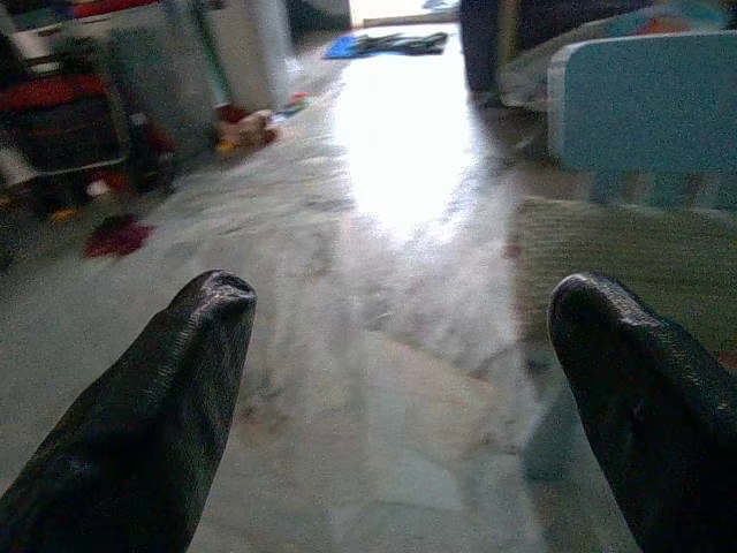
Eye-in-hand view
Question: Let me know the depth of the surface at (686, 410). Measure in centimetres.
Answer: 6.2 cm

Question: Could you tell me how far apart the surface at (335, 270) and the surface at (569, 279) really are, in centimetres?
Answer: 121.1 cm

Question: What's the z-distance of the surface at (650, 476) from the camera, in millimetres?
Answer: 69 mm

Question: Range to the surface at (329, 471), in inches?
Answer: 35.3 in

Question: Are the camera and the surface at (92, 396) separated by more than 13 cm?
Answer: No

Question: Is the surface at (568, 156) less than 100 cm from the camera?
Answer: Yes

